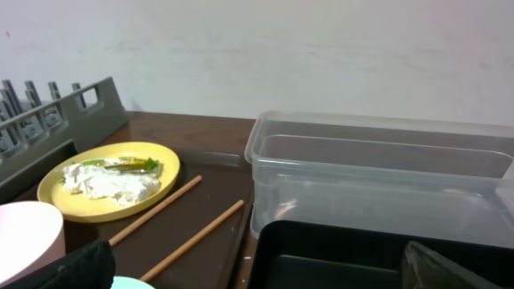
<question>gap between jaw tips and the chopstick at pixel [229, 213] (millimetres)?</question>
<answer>Around 270 mm to the chopstick at pixel [229, 213].</answer>
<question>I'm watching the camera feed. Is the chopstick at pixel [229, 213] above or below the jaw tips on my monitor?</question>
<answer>In the shot, the chopstick at pixel [229, 213] is above the jaw tips.</answer>
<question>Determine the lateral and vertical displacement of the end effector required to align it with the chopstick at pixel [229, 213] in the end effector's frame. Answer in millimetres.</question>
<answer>It's 31 mm to the left and 139 mm down in the gripper's frame.</answer>
